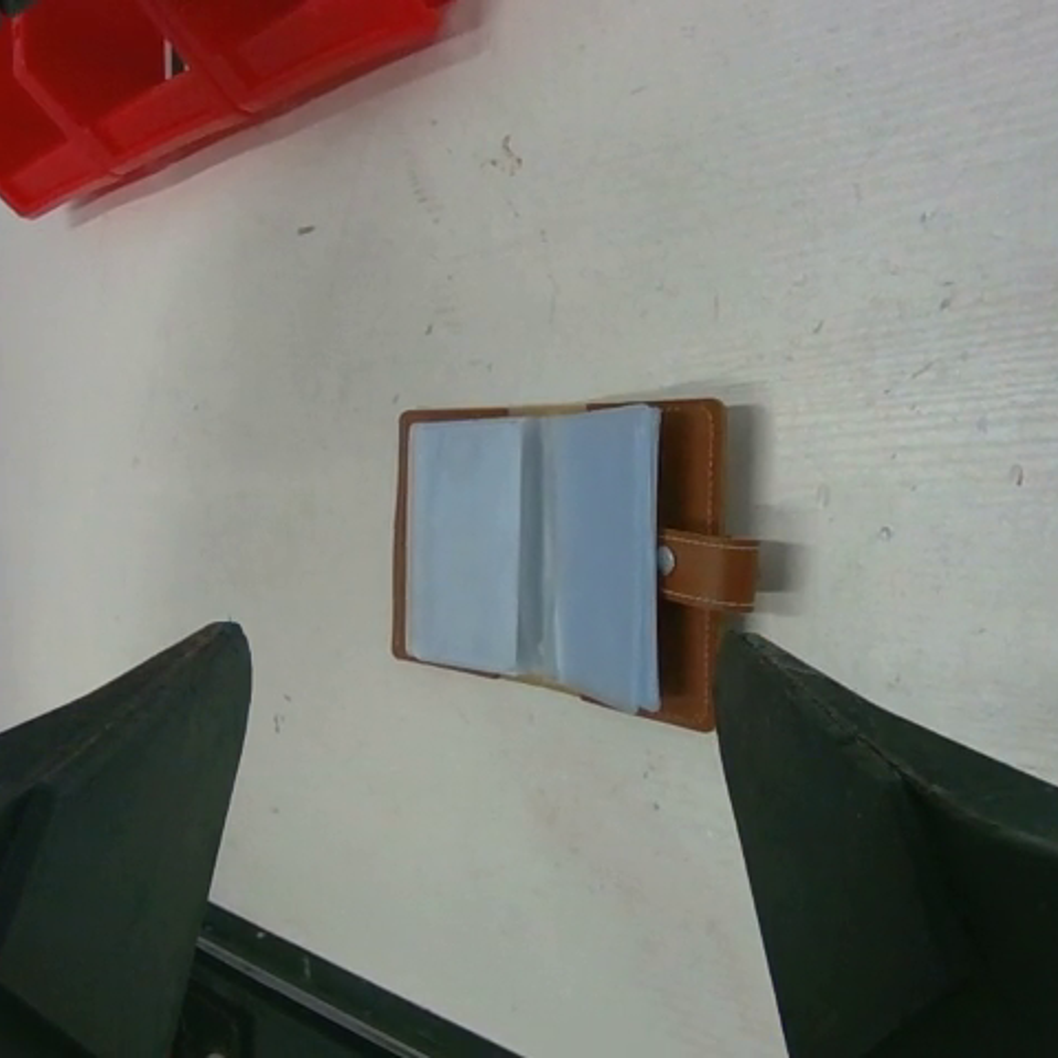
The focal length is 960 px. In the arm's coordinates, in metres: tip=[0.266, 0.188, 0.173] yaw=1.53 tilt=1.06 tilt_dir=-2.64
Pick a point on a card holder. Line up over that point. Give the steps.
Card holder: pixel (508, 483)
Going straight down, the gripper lands at: (882, 579)
Gap right in the picture ≈ -0.132 m
Gap up in the picture ≈ 0.030 m
Picture right, in the arm's axes = (cos(yaw), sin(yaw)) = (cos(1.53), sin(1.53)) = (0.041, 0.999)
Picture up, in the arm's axes = (-sin(yaw), cos(yaw)) = (-0.999, 0.041)
Move = gap right · picture right + gap up · picture up = -0.132 · (0.041, 0.999) + 0.030 · (-0.999, 0.041) = (-0.035, -0.131) m
Goal = tip + move = (0.266, 0.188) + (-0.035, -0.131) = (0.231, 0.057) m
Length of the move = √((-0.035)² + (-0.131)²) = 0.136 m
Already lined up (within 0.02 m)? 0.136 ≥ 0.02, so no
